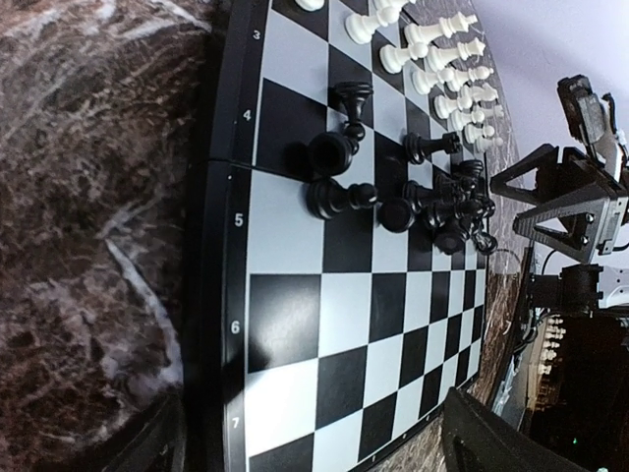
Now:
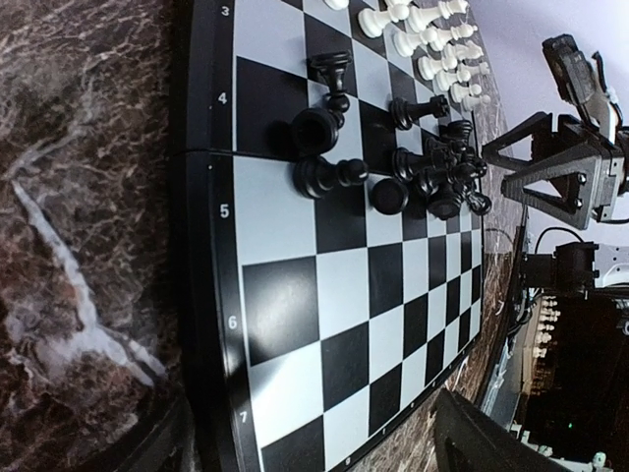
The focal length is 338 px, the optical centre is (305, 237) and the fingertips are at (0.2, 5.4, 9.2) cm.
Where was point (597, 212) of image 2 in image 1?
[600, 248]
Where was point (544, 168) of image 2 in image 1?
[555, 208]
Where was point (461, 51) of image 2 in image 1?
[477, 93]
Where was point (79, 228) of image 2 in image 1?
[167, 280]
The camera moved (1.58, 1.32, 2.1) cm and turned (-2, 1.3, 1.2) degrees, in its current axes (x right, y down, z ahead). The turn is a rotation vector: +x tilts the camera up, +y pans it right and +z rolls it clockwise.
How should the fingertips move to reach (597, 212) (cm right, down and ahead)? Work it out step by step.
In image 1: (600, 248)
Lens distortion: too large to triangulate
Depth by eye ≈ 19.9 cm
Right of the camera ≈ 23.2 cm
Down from the camera ≈ -1.9 cm
Offset = (right, down, depth) − fingertips = (23.2, -1.9, 19.9) − (0.2, 5.4, 9.2) = (23.0, -7.3, 10.7) cm
Between the fingers? no
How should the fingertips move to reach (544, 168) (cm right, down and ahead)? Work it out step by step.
In image 1: (555, 208)
Lens distortion: too large to triangulate
Depth by eye ≈ 20.0 cm
Right of the camera ≈ 17.4 cm
Down from the camera ≈ -5.0 cm
Offset = (right, down, depth) − fingertips = (17.4, -5.0, 20.0) − (0.2, 5.4, 9.2) = (17.2, -10.4, 10.8) cm
Between the fingers? no
